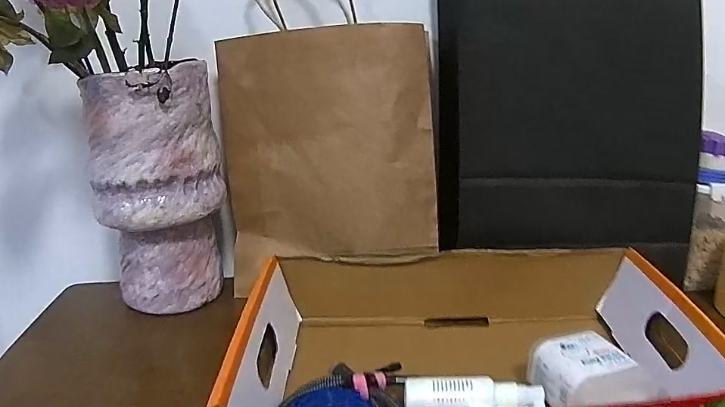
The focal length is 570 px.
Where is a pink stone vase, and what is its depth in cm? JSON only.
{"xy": [154, 145], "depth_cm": 48.2}
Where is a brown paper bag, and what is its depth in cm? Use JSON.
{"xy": [322, 111], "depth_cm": 52.3}
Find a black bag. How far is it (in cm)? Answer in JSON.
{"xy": [570, 69], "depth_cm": 44.2}
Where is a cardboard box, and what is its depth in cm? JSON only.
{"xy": [457, 312], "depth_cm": 50.3}
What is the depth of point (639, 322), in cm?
41.6
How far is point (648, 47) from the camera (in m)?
0.42
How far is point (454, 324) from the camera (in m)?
0.50
